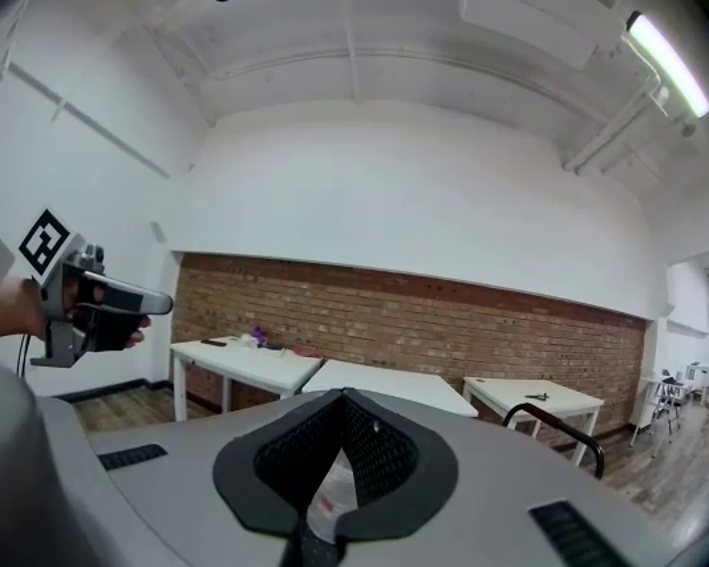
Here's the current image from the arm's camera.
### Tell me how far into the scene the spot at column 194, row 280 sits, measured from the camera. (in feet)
5.1 feet

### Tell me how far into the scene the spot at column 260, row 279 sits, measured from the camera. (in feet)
4.9 feet

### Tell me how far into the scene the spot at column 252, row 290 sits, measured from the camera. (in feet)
4.9 feet

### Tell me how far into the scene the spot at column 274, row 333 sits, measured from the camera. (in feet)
4.7 feet

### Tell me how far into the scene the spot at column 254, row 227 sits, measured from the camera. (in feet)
4.7 feet

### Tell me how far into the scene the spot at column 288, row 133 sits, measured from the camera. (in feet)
5.1 feet

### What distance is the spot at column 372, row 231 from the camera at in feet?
4.4 feet

